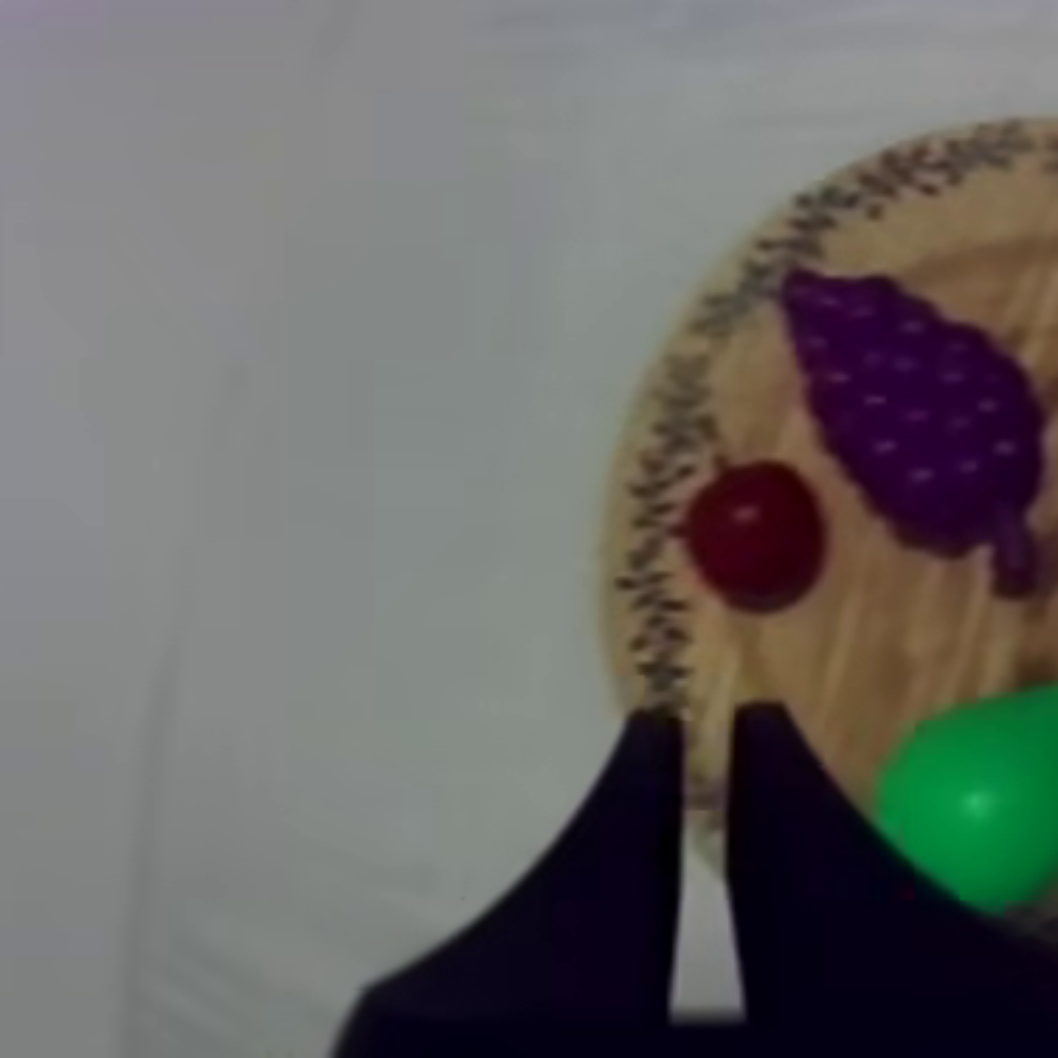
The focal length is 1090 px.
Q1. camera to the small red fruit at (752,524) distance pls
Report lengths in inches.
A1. From the viewpoint of this photo, the small red fruit at (752,524) is 15.2 inches away.

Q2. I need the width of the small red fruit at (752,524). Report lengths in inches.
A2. A gripper closing on the small red fruit at (752,524) needs an opening of about 2.0 inches.

